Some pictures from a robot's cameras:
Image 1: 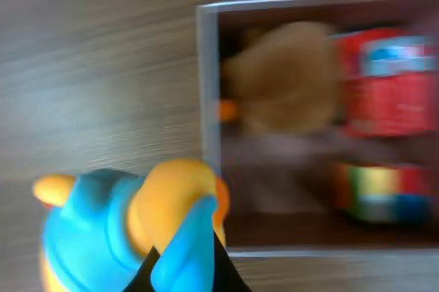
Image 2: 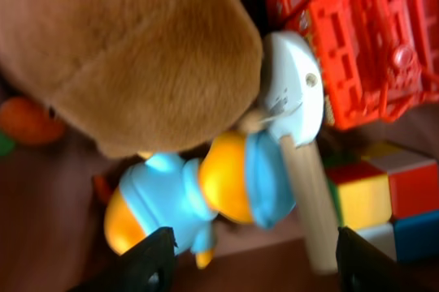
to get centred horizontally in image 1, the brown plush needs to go left.
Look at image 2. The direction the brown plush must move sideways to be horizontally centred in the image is right.
